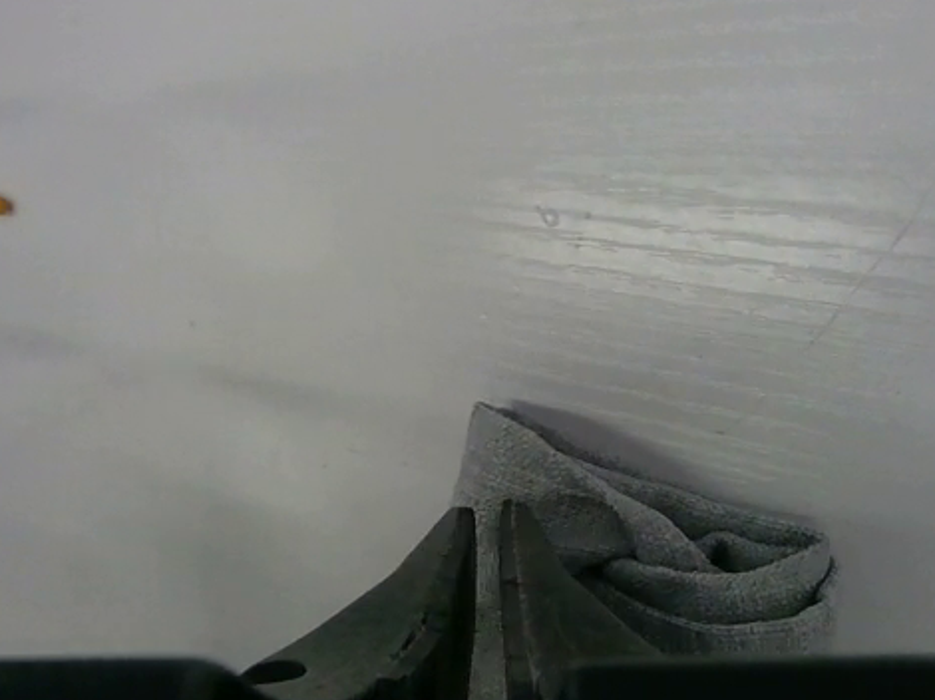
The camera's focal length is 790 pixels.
The arm's lateral step to align the jaws with the grey cloth near (703, 575) is 1.6 inches to the right.
The distance from the camera to the grey cloth near (703, 575) comes out to 5.9 inches.
